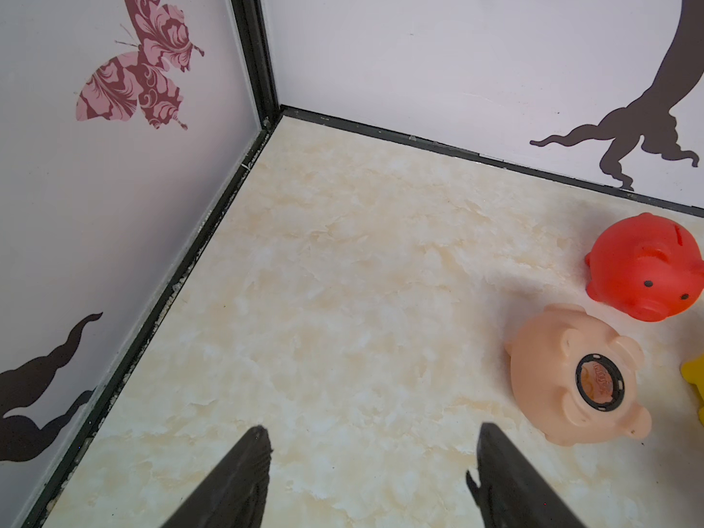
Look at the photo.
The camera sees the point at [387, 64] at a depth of 49 cm.
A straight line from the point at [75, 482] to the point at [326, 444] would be 23 cm long.
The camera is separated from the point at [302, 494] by 31 cm.
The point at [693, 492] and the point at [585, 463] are 11 cm apart.
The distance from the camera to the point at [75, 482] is 31 cm.
